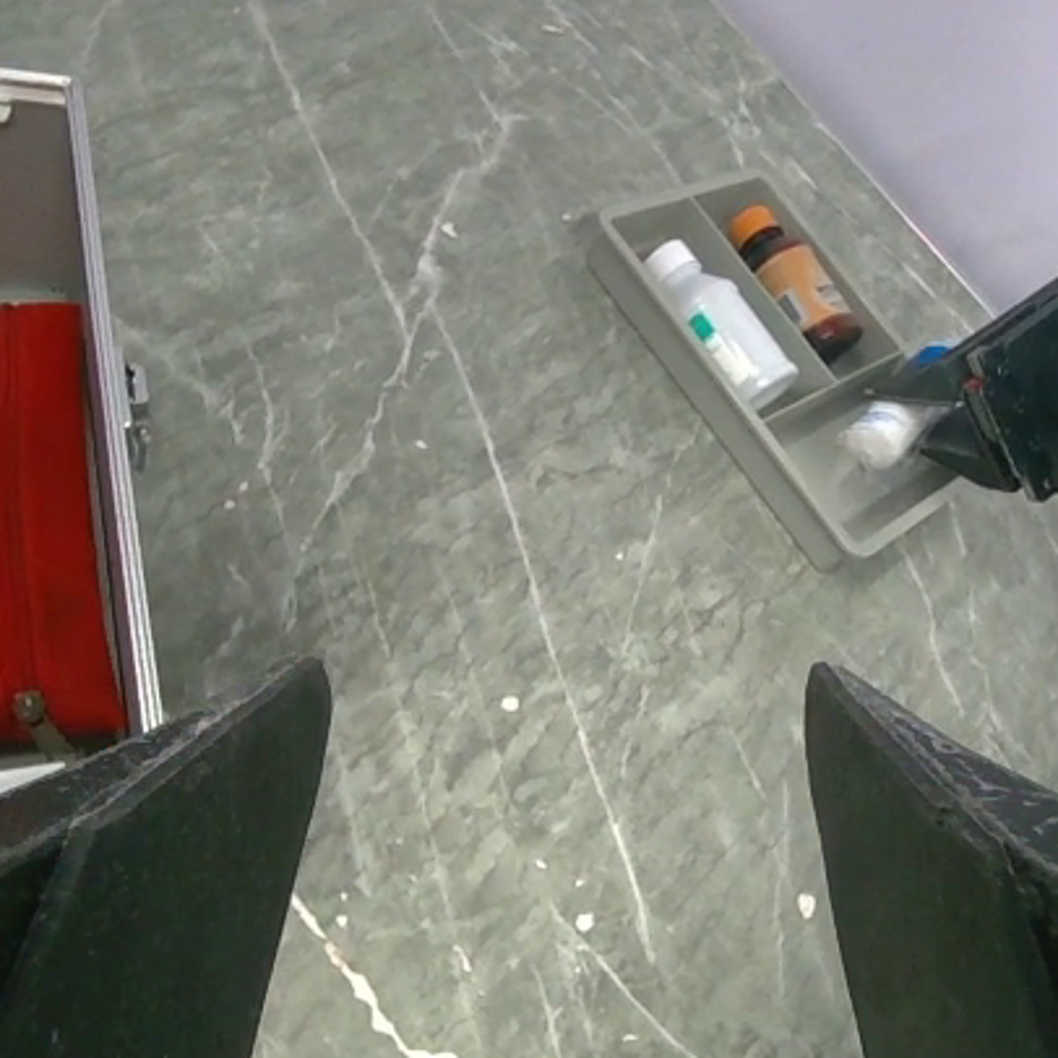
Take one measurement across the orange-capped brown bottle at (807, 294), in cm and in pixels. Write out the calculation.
Real size: about 10.2 cm
Edge pixels: (746, 212), (847, 347)
Size in the image = sqrt((847 - 746)^2 + (347 - 212)^2) = 169 px
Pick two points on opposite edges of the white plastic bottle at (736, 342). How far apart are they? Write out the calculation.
Real size: about 10.3 cm
Edge pixels: (664, 246), (777, 396)
Size in the image = sqrt((777 - 664)^2 + (396 - 246)^2) = 188 px
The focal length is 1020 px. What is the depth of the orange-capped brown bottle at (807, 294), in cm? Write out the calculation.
Depth = focal length * real size / size in the image = 1020 * 10.2 / 169 = 61.6 cm
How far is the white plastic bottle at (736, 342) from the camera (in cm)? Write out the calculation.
Depth = focal length * real size / size in the image = 1020 * 10.3 / 188 = 55.9 cm
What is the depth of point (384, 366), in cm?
49.2
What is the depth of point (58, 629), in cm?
34.4
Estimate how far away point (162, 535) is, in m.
0.41
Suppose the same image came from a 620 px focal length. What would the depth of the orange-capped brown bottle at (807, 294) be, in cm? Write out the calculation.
Depth = focal length * real size / size in the image = 620 * 10.2 / 169 = 37.4 cm
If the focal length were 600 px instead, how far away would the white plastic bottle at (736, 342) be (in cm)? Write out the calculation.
Depth = focal length * real size / size in the image = 600 * 10.3 / 188 = 32.9 cm
